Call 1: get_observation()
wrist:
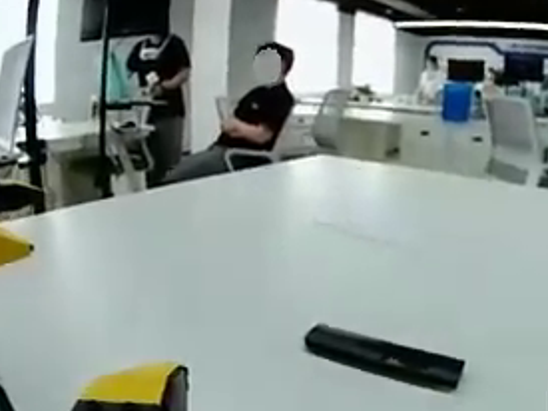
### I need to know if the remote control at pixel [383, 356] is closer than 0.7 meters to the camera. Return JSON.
{"estimate": true}

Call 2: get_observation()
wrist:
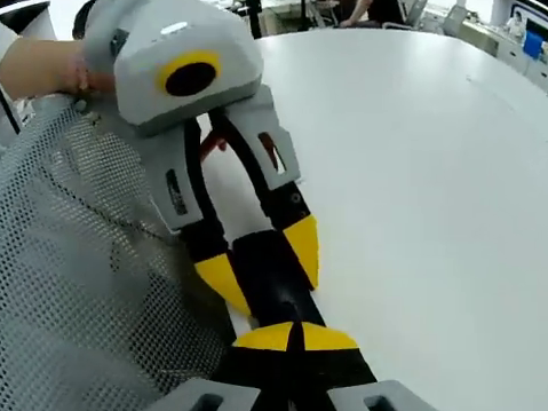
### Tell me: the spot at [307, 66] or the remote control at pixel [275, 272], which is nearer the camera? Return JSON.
{"estimate": "remote control at pixel [275, 272]"}

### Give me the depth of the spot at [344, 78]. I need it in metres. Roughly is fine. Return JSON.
{"estimate_m": 0.3}

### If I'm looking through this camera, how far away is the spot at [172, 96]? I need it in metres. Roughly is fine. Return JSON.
{"estimate_m": 0.1}

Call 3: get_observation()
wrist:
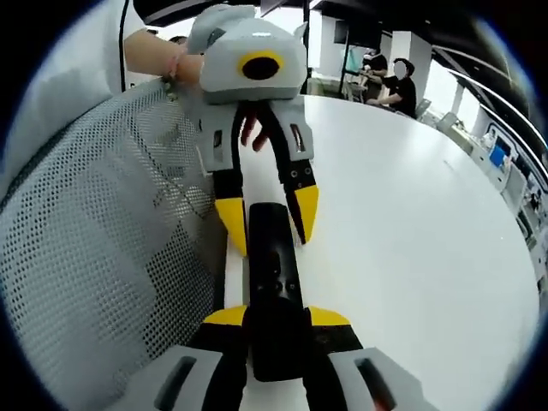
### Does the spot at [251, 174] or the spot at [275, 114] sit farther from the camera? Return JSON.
{"estimate": "spot at [251, 174]"}

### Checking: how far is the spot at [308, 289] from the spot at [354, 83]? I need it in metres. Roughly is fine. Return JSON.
{"estimate_m": 2.3}

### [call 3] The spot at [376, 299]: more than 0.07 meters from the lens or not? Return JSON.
{"estimate": true}

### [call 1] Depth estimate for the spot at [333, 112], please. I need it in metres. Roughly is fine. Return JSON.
{"estimate_m": 3.0}

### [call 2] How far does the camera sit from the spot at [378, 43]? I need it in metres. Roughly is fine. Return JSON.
{"estimate_m": 0.5}

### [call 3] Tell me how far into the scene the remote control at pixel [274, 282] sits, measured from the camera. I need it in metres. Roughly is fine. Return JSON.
{"estimate_m": 0.1}

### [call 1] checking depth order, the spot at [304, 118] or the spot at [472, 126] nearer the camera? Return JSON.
{"estimate": "spot at [472, 126]"}

